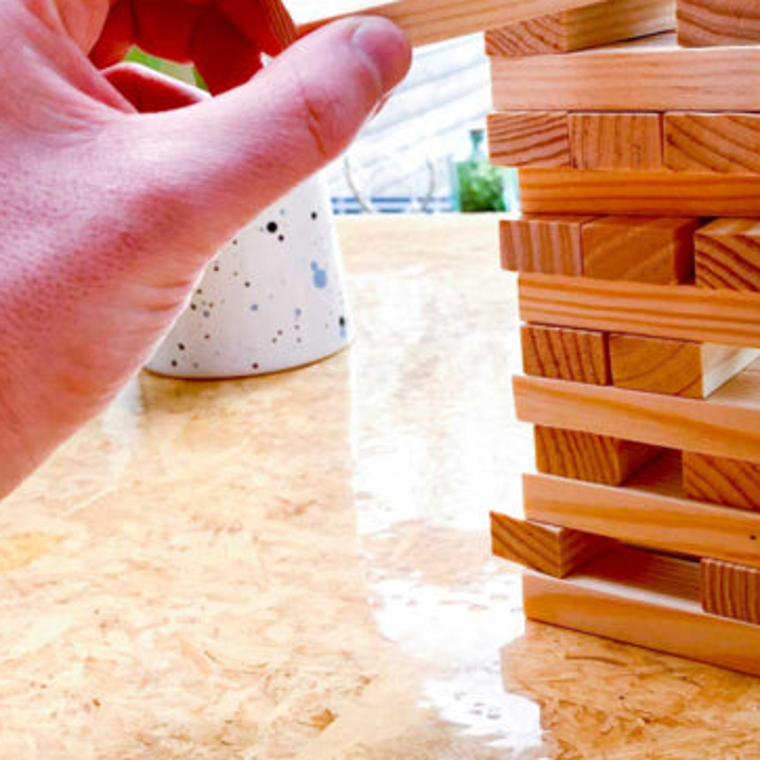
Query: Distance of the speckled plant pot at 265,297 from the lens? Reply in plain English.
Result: Looks like 0.968 m.
